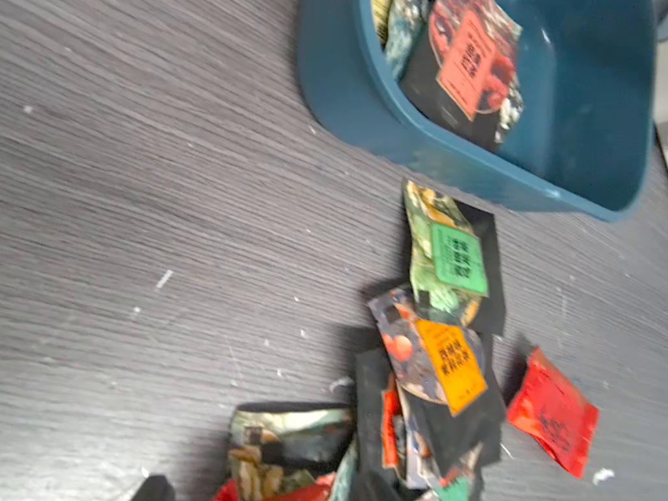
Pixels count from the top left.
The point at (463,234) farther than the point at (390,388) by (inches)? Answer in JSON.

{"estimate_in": 2.2}

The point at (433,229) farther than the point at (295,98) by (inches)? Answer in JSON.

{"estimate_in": 2.0}

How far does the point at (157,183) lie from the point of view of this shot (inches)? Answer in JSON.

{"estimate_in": 7.0}

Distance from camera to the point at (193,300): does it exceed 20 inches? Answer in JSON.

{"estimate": false}

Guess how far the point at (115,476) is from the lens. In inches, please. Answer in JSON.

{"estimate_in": 6.4}

